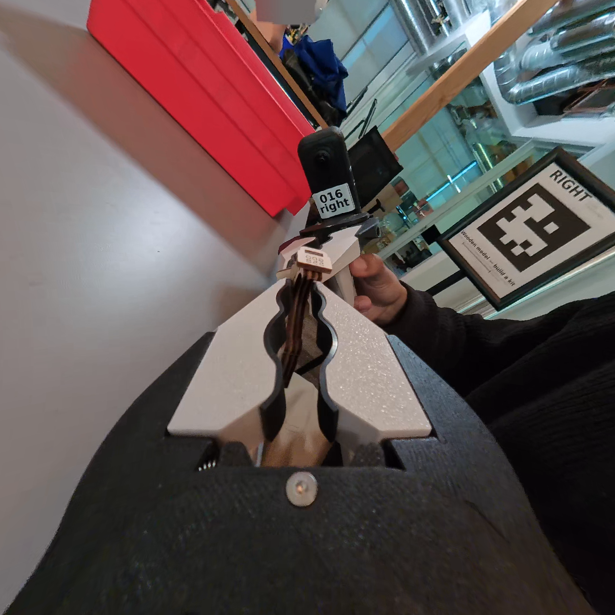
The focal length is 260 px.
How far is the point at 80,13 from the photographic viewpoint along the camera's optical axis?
0.284 m

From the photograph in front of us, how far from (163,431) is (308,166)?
0.263 metres

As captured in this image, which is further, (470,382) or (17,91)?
(470,382)

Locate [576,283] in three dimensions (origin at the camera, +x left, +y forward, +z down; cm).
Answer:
(-231.4, 229.5, -20.8)

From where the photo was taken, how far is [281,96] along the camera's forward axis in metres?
0.451

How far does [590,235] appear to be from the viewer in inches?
22.83

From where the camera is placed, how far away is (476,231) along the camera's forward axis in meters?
0.688

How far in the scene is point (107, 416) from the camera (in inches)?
4.47

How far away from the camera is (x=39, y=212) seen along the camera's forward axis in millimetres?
139

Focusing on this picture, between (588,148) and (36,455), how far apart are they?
150.70 inches

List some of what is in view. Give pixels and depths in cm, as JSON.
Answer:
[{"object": "grey table", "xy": [76, 249], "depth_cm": 14.3}]

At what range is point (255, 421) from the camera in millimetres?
67

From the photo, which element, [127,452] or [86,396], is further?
[86,396]

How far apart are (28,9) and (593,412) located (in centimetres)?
57.9

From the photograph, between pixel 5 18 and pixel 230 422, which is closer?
pixel 230 422

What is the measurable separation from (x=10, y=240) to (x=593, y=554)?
1.260 feet

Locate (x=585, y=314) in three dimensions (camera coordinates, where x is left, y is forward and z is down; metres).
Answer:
(-0.311, 0.298, 0.008)

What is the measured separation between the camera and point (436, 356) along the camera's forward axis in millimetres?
366
